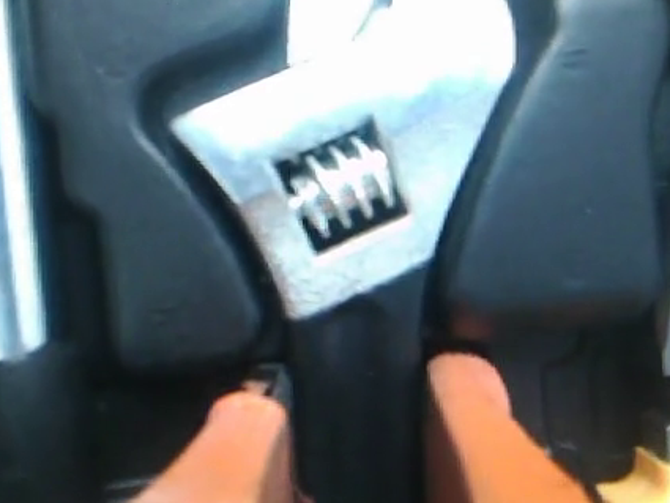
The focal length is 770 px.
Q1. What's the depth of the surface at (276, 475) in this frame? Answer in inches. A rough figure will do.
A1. about 4 in

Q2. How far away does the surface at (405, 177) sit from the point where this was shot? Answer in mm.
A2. about 100 mm

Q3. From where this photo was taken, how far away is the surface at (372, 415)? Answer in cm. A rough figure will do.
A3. about 10 cm

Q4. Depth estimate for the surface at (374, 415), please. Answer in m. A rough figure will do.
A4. about 0.10 m

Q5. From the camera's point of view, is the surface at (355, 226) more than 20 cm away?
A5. no

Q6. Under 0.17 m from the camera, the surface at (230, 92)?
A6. yes

